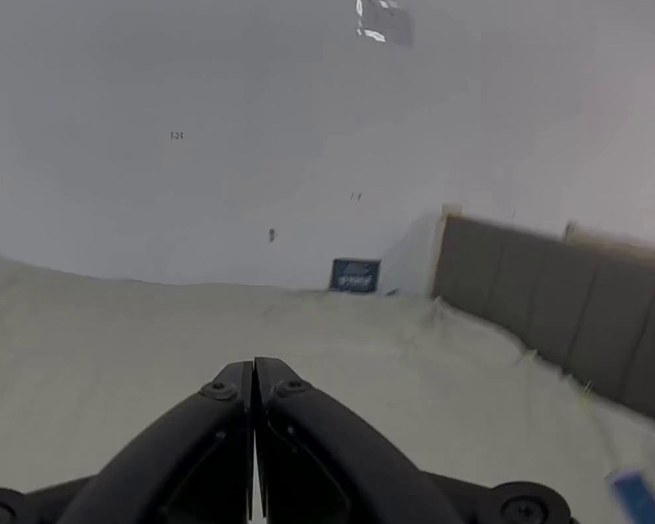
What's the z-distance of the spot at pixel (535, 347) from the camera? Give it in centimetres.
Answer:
79.5
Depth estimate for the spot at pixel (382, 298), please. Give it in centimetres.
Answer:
120.2
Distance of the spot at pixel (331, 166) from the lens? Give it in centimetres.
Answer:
120.7
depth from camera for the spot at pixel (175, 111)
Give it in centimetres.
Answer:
100.7
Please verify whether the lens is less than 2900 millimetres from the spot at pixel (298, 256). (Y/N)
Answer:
Y
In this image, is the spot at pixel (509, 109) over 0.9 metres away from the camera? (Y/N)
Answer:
Y
